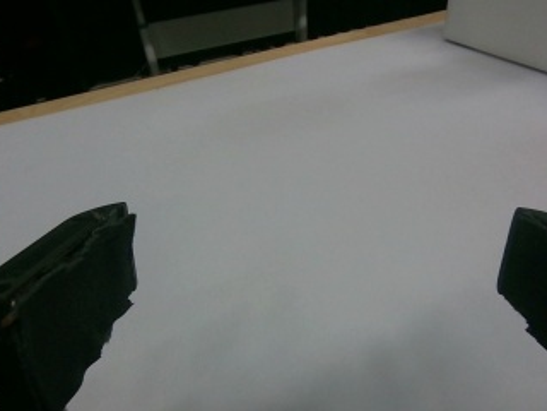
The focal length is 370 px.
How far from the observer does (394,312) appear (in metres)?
0.192

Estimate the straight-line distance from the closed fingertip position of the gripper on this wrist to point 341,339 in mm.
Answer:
93

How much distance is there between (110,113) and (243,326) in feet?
0.974

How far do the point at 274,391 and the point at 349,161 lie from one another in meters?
0.186

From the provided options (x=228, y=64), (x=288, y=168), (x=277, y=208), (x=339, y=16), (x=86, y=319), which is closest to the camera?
(x=86, y=319)

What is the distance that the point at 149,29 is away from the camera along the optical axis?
5.200 feet

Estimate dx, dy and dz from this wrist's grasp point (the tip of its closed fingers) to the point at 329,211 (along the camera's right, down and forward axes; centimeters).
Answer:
(2.6, -0.4, 14.0)

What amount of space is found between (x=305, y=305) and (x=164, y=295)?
0.079m

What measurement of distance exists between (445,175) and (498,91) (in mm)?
169

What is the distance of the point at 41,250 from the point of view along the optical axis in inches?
2.63

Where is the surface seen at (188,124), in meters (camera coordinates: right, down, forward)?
(-0.082, -0.079, 0.361)

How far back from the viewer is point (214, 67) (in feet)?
1.722

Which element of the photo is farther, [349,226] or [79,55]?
[79,55]

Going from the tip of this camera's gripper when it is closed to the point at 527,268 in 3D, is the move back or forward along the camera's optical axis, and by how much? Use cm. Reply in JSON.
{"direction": "back", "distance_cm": 3.2}

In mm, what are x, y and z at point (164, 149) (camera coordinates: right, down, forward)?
(-95, -49, 327)

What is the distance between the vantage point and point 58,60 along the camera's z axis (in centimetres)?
164.8

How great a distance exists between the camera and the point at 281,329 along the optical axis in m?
0.188

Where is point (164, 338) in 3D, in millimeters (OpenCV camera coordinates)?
(-55, 67, 189)

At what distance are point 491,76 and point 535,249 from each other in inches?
15.77

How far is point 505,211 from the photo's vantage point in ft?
0.793

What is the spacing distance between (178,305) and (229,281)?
0.101 ft

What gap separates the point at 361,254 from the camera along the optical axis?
0.730 ft

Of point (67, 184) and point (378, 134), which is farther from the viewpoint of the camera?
point (378, 134)

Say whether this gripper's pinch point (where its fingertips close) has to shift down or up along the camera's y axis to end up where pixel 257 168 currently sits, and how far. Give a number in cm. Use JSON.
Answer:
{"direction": "up", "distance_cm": 3.7}

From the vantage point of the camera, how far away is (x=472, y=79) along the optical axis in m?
0.397

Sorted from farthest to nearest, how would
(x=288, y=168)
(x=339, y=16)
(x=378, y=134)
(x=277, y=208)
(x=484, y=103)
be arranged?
(x=339, y=16), (x=484, y=103), (x=378, y=134), (x=288, y=168), (x=277, y=208)

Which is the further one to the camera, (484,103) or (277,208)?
(484,103)
